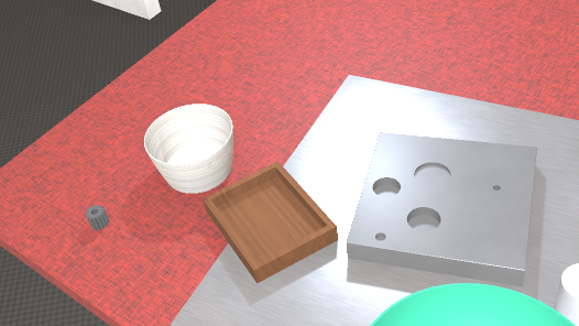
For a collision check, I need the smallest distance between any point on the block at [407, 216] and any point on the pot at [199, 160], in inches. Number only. 6.2
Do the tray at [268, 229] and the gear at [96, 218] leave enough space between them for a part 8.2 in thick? No.
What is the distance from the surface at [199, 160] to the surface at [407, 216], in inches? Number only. 9.1
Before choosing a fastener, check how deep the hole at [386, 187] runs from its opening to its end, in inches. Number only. 0.4
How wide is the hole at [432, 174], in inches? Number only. 1.5
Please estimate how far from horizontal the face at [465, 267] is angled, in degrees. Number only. 89
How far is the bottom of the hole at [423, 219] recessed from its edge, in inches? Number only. 0.5
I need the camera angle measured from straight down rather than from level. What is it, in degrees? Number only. 47
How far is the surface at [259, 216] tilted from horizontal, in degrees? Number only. 0
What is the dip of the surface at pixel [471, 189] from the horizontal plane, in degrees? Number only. 0
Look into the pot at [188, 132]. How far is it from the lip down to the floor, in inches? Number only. 2.1
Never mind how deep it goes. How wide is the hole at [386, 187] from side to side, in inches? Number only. 1.1
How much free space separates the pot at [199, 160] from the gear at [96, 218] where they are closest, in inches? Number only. 3.0
